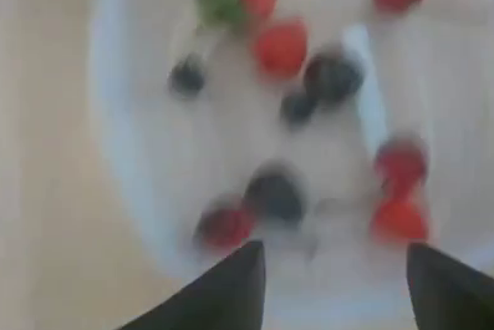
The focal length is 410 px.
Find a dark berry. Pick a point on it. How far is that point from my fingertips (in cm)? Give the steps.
Where the fingertips would meet: pixel (342, 273), depth ≈ 10.9 cm
Dark berry: pixel (186, 79), depth ≈ 18.3 cm
Forward = object depth - fingertip depth = 18.3 - 10.9 = 7.4 cm
Right of the fingertips ≈ -6.3 cm
Down from the fingertips ≈ -7.5 cm
Straight-line distance = √(forward² + right² + down²) = √(7.4² + (-6.3)² + (-7.5)²) = 12.3 cm
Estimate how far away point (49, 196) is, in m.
0.17
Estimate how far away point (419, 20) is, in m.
0.20
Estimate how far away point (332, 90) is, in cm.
17.4
